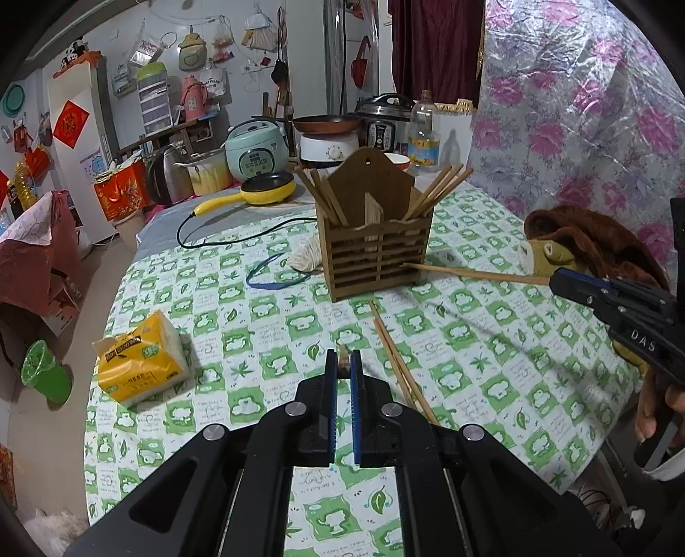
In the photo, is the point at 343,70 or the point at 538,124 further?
the point at 343,70

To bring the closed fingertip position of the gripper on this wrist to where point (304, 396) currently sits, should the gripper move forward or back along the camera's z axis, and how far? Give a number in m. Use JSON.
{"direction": "back", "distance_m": 0.045}

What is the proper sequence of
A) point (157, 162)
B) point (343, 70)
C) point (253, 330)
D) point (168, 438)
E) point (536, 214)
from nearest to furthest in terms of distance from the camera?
point (168, 438)
point (253, 330)
point (536, 214)
point (157, 162)
point (343, 70)

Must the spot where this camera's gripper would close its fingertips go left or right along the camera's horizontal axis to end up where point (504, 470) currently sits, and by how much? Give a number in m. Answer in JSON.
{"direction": "right", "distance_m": 0.041}

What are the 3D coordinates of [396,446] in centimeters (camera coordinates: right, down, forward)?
(1.5, 4.4, 6.4)

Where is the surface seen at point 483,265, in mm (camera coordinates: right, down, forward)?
(252, -48, 425)

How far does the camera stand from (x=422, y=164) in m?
0.78

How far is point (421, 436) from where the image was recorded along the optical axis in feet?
0.20

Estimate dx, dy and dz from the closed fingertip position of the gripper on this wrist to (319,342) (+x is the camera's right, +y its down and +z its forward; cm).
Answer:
(-3.1, 2.9, 19.4)

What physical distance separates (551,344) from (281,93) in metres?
2.39

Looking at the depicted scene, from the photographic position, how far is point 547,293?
37.0 centimetres

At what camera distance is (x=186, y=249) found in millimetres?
499

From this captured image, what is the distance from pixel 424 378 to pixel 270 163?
2.523 ft

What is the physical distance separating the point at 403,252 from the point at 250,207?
0.46 m

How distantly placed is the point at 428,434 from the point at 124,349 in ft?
1.08

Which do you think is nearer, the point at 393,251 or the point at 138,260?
the point at 393,251

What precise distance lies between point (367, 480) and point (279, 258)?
0.37 meters

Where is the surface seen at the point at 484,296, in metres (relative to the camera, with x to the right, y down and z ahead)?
(0.219, 0.007, 0.369)

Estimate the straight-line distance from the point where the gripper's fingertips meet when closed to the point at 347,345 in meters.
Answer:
0.19

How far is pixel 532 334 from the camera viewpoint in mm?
313

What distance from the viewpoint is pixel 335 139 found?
2.581 ft

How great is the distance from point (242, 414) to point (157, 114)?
211.8cm

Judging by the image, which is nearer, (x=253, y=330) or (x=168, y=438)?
(x=168, y=438)

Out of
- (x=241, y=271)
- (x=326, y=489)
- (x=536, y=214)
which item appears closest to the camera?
(x=326, y=489)

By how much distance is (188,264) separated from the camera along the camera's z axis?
45.2 cm

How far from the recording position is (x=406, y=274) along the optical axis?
380 mm

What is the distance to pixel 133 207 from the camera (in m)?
1.30
